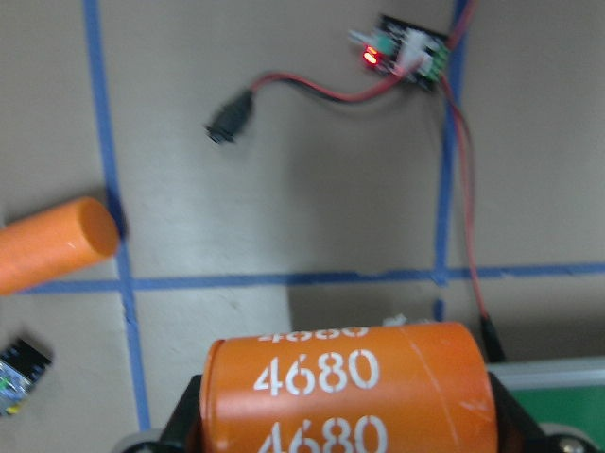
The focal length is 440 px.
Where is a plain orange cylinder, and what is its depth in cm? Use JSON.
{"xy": [63, 240], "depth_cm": 28.1}
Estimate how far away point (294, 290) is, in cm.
33.8
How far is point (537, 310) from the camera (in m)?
0.346
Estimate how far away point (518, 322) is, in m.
0.349
